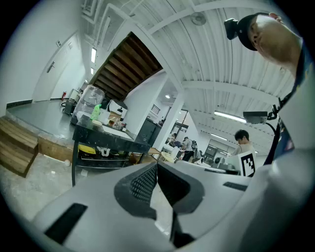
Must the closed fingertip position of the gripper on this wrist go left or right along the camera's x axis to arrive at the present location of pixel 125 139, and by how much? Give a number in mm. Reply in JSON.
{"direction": "left", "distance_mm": 390}

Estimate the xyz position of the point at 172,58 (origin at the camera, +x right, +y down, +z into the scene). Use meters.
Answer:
(0.384, -1.674, 1.463)

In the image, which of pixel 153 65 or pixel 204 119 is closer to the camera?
pixel 153 65

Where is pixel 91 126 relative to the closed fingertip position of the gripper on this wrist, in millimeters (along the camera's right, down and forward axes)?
(-660, -43, 484)

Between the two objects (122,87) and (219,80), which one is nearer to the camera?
(219,80)

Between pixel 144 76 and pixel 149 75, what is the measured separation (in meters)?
0.19

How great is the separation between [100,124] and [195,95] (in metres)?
2.98

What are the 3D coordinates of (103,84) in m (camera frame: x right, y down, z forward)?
(-1.965, -1.550, 2.191)

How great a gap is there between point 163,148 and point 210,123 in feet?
11.26

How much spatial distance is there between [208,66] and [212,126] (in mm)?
3927

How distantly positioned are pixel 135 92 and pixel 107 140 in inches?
91.63

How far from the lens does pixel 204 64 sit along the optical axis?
1.25 meters

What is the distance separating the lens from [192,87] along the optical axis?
203.3cm

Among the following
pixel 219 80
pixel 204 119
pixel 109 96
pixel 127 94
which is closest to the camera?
pixel 219 80

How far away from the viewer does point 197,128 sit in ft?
15.00

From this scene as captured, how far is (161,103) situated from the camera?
15.615ft

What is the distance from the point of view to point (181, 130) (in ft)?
15.51

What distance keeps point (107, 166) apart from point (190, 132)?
194.53 inches

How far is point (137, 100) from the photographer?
7.365 ft

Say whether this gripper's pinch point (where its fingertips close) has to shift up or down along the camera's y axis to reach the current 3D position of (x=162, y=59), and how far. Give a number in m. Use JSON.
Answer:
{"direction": "up", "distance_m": 1.625}

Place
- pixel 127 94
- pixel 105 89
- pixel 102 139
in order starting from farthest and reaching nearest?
pixel 127 94 > pixel 105 89 > pixel 102 139

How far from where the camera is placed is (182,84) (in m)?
2.12

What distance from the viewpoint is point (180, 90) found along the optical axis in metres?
2.32

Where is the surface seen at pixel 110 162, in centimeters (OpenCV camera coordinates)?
(-72.0, 56.6, 96.9)

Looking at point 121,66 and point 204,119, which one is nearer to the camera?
point 121,66

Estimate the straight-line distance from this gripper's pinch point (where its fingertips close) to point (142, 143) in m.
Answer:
1.04

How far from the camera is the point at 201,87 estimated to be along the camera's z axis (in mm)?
1789
